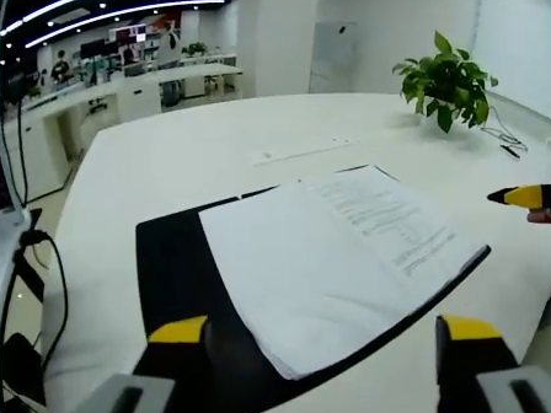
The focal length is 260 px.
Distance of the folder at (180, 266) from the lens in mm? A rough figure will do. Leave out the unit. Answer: 319
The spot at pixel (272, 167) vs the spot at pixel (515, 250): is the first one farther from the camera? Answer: yep
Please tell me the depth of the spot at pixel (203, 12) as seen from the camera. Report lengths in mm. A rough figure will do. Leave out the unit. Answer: 5705
